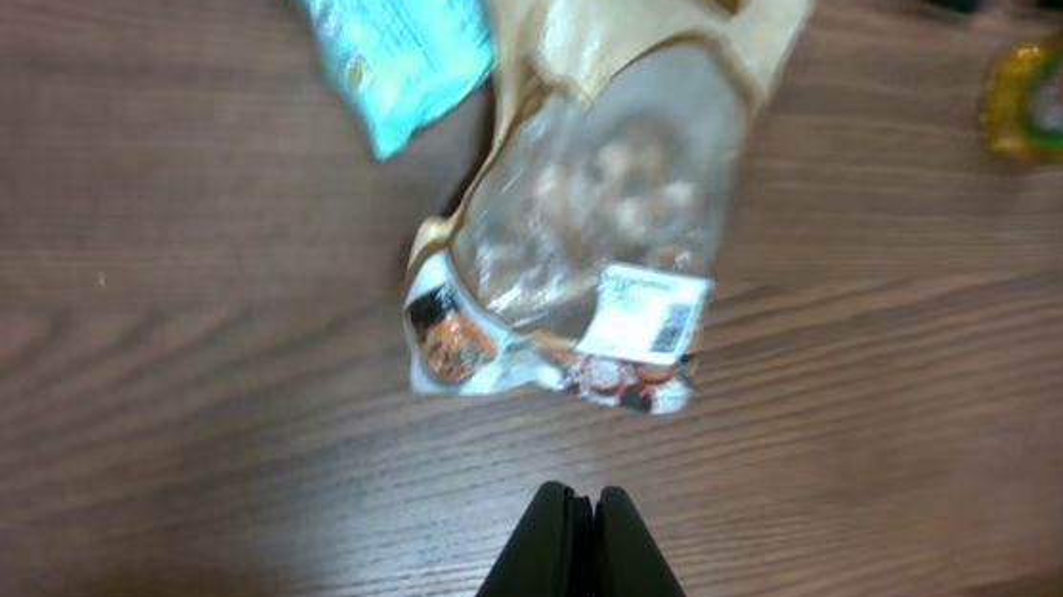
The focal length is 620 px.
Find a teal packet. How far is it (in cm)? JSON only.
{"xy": [392, 0], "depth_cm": 21.2}
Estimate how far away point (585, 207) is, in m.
0.237
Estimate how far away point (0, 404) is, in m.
0.223
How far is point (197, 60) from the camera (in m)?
0.223
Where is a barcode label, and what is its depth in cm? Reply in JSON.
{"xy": [650, 301], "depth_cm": 24.6}
